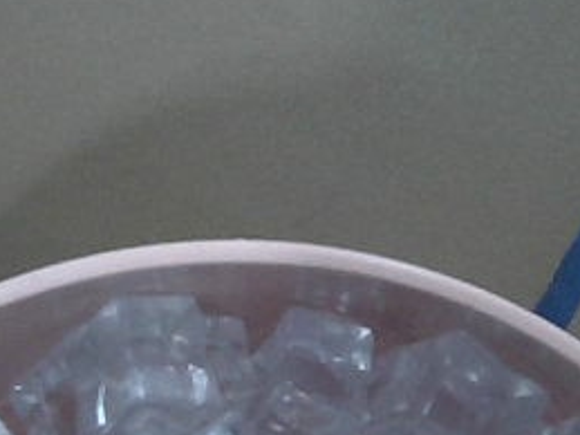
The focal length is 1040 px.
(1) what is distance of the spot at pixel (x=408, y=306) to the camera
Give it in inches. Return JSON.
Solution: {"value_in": 7}
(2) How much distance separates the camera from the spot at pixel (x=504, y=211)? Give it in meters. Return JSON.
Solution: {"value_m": 0.26}
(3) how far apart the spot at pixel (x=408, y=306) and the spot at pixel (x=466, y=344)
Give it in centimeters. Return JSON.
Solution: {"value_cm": 2}
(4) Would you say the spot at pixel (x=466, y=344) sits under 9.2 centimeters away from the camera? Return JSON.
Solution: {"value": false}
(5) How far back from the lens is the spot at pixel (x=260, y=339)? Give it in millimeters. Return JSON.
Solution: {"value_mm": 205}
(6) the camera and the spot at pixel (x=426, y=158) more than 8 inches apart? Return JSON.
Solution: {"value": true}
